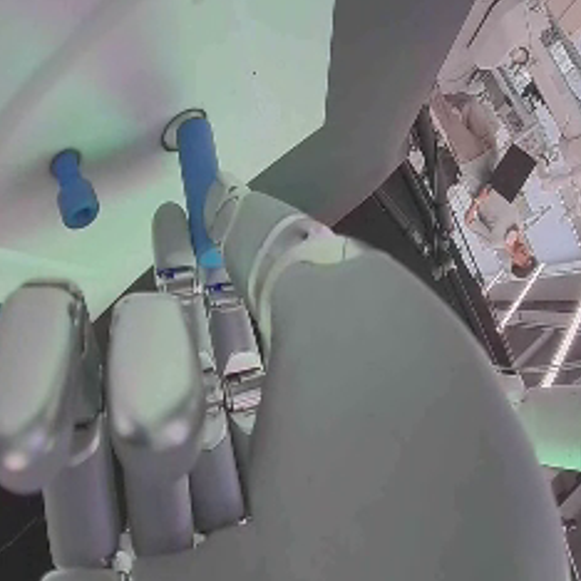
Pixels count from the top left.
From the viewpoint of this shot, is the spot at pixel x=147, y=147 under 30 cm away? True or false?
True

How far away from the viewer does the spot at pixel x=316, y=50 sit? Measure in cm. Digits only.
16.2

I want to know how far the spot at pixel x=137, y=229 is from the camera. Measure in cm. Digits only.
18.4

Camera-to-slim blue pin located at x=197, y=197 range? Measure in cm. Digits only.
12.9

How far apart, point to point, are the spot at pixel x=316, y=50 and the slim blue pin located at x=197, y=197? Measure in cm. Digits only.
9.4

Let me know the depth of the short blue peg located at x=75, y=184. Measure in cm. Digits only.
9.8

